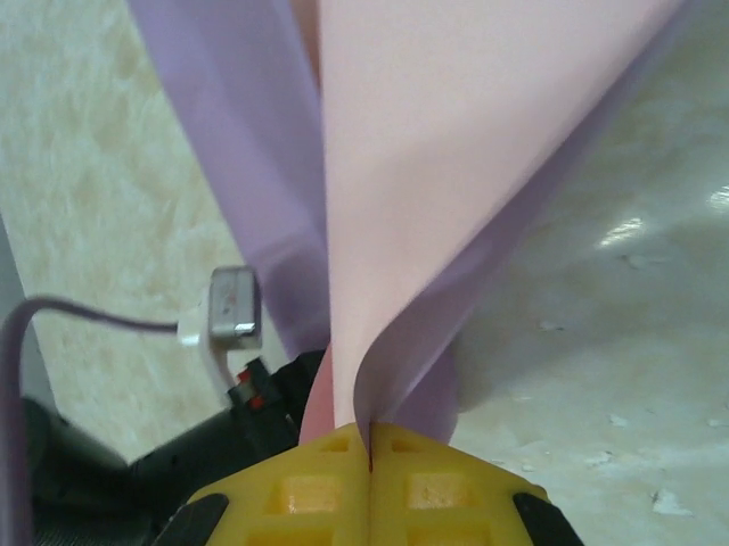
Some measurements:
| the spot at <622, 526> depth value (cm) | 21.9 |
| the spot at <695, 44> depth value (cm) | 17.9 |
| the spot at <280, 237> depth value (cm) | 31.2 |
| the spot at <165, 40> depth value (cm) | 34.9 |
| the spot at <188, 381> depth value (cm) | 39.7 |
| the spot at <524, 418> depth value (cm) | 23.8 |
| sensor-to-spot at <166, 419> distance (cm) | 42.5 |
